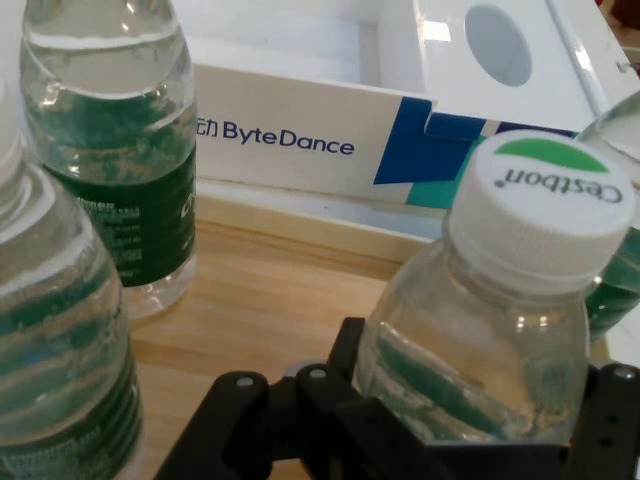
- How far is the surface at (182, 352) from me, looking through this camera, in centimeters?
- 29.2 centimeters
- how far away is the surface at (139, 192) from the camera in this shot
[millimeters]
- 225 millimeters
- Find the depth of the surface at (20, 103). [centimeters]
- 38.0 centimeters
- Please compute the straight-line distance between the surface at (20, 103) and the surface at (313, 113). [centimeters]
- 19.2 centimeters
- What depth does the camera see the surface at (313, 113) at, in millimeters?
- 326 millimeters
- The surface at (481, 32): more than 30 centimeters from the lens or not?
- yes
